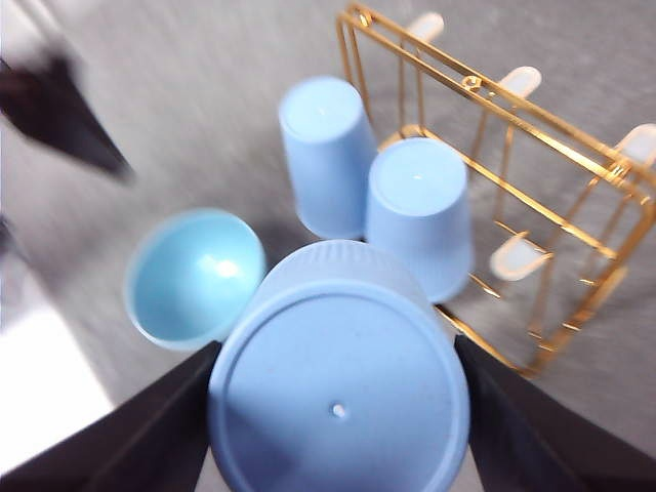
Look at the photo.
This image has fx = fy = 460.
depth reading for the blue ribbed cup located at (338, 379): 9.8 cm
camera range to the spot at pixel (236, 379): 9.8 cm
closest to lens, the spot at pixel (64, 330) or the spot at pixel (313, 213): the spot at pixel (313, 213)
